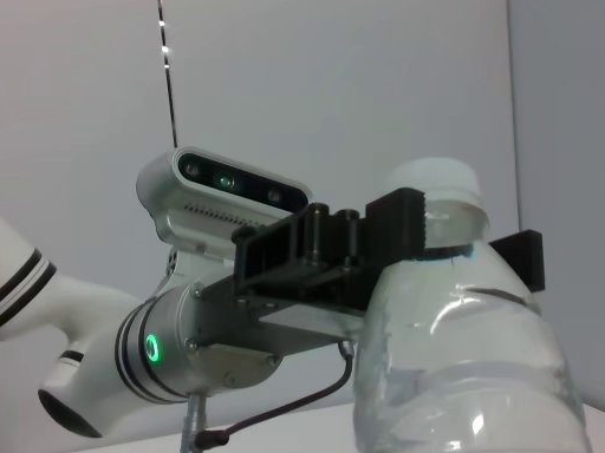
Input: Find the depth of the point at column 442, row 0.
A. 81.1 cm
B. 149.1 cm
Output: A
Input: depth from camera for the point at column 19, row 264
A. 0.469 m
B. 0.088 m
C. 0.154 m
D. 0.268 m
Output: A
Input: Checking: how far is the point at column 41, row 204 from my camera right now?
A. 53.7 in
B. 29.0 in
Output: B
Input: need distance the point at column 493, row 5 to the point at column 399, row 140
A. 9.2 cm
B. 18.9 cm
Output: B
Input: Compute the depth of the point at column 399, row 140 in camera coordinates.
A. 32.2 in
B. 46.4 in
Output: A
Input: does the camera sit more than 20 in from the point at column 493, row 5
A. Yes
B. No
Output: A
